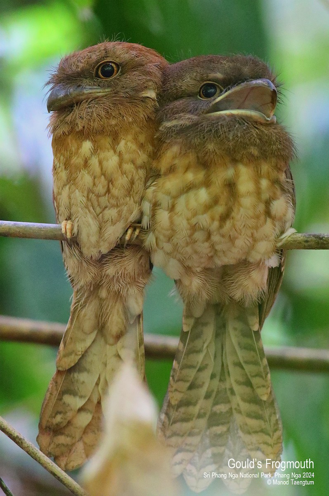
Q1. Do you know how wide the bird with open beak seen at (220, 255) is?
A1. 0.070 metres

Q2. The bird with open beak seen at (220, 255) — real length?
A2. 0.225 metres

Q3. i need the depth for the bird with open beak seen at (220, 255)
A3. 0.397 metres

